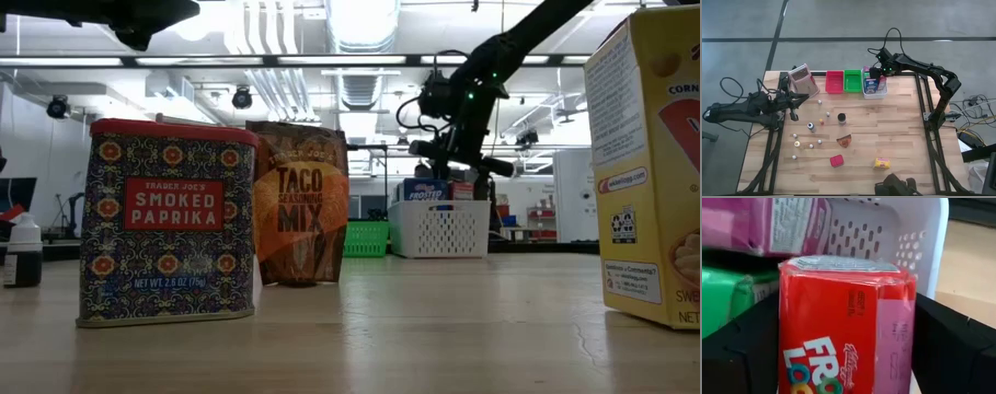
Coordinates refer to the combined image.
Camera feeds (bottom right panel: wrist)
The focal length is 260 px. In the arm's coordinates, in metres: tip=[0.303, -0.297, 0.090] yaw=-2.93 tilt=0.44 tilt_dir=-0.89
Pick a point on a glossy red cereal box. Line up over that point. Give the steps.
Glossy red cereal box: pixel (845, 326)
Going straight down, the gripper lands at: (849, 301)
Error right in the image ≈ 0.004 m
Error up in the image ≈ -0.002 m
Image right, in the arm's axes = (cos(yaw), sin(yaw)) = (cos(-2.93), sin(-2.93)) = (-0.978, -0.210)
Image up, in the arm's axes = (-sin(yaw), cos(yaw)) = (0.210, -0.978)
Move = error right × image right + error up × image up = 0.004 × (-0.978, -0.210) + (-0.002) × (0.210, -0.978) = (-0.004, 0.001) m
New position = tip + move = (0.303, -0.297) + (-0.004, 0.001) = (0.299, -0.296) m
Length of the move = √((-0.004)² + 0.001²) = 0.004 m
Already lined up (within 0.02 m)? 0.004 < 0.02, so yes
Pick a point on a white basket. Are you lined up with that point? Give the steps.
White basket: pixel (905, 201)
Going straight down, the gripper lands at: (849, 301)
Error right in the image ≈ 0.028 m
Error up in the image ≈ 0.055 m
Image right, in the arm's axes = (cos(yaw), sin(yaw)) = (cos(-2.93), sin(-2.93)) = (-0.978, -0.210)
Image up, in the arm's axes = (-sin(yaw), cos(yaw)) = (0.210, -0.978)
Move = error right × image right + error up × image up = 0.028 × (-0.978, -0.210) + 0.055 × (0.210, -0.978) = (-0.016, -0.060) m
New position = tip + move = (0.303, -0.297) + (-0.016, -0.060) = (0.287, -0.357) m
Length of the move = √((-0.016)² + (-0.060)²) = 0.062 m
Lined up (within 0.02 m)? 0.062 ≥ 0.02, so no
